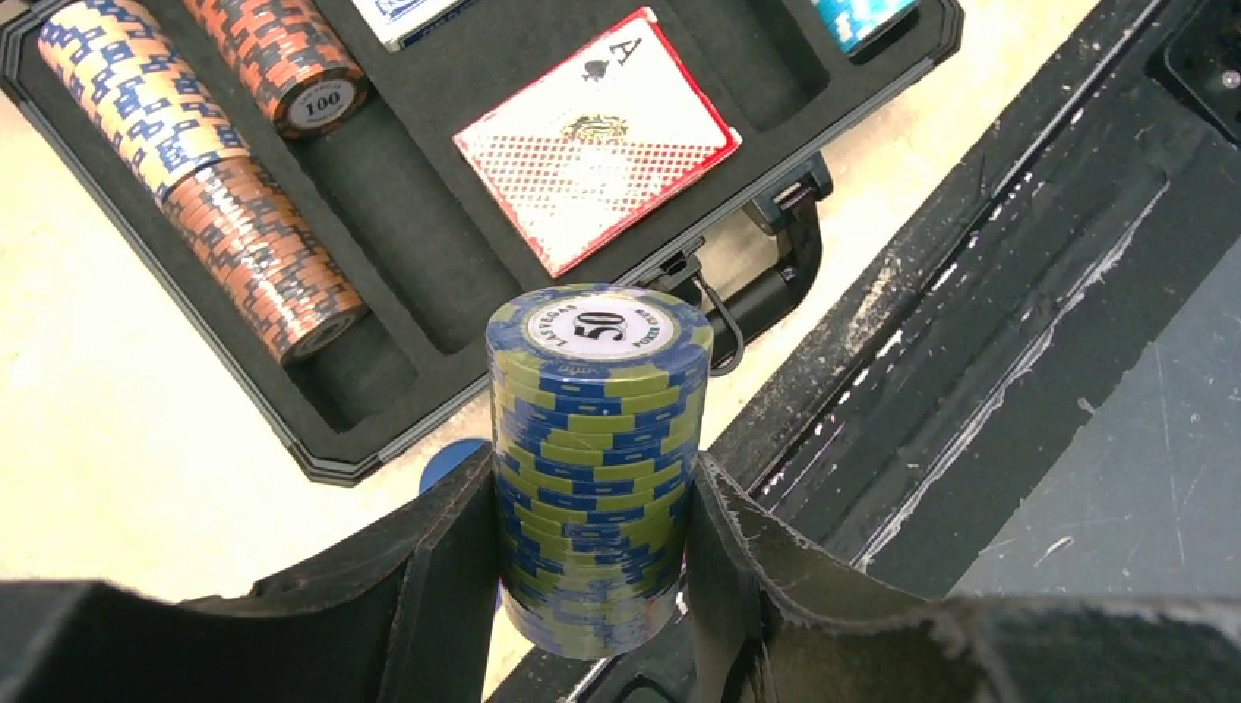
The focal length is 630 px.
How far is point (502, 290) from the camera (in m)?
0.269
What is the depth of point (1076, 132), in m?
0.331
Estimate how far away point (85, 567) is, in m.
0.281
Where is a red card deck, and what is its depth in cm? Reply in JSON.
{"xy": [609, 135], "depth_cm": 24.2}
